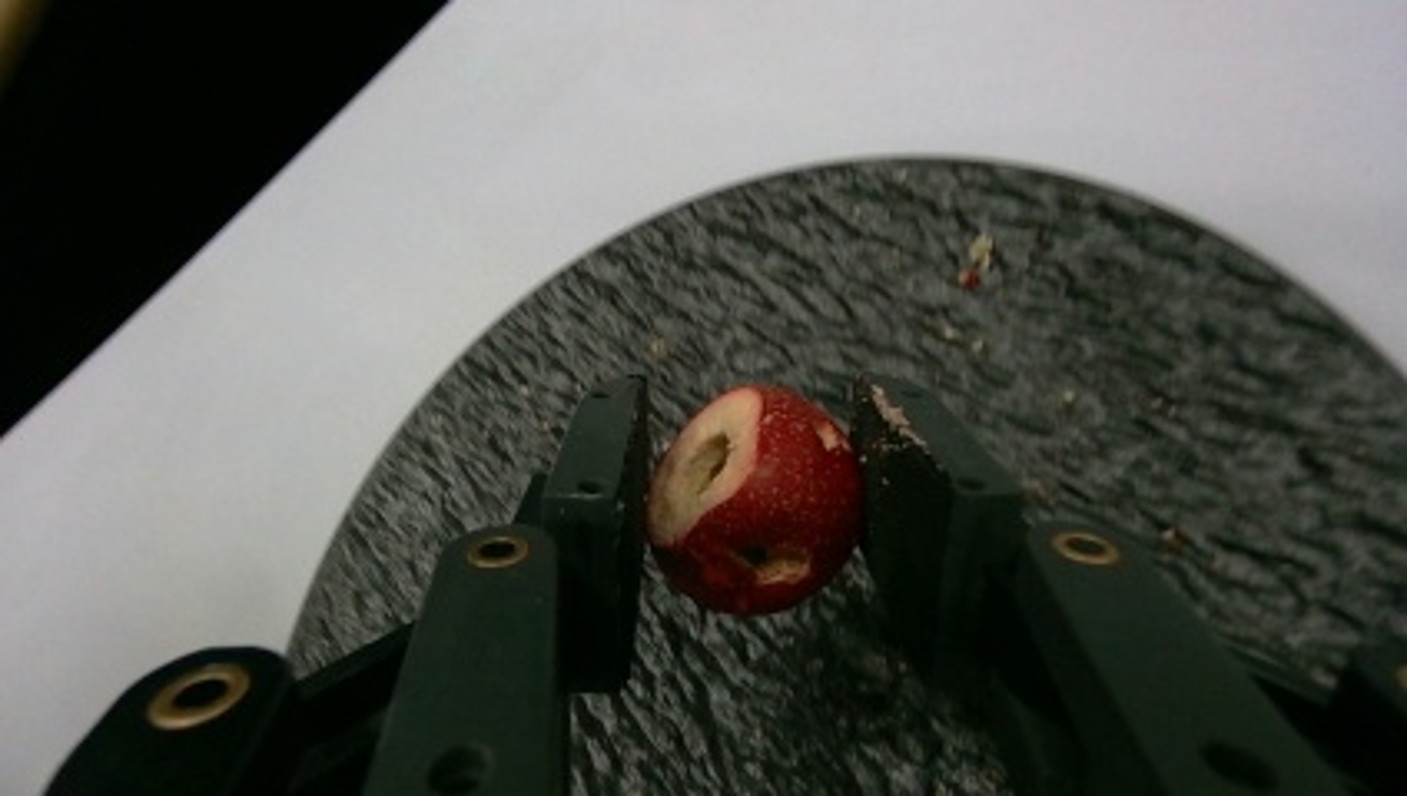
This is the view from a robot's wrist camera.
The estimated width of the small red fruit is 2.9 cm.
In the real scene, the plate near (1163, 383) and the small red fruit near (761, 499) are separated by 7.7 cm, point to point.
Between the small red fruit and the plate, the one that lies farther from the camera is the plate.
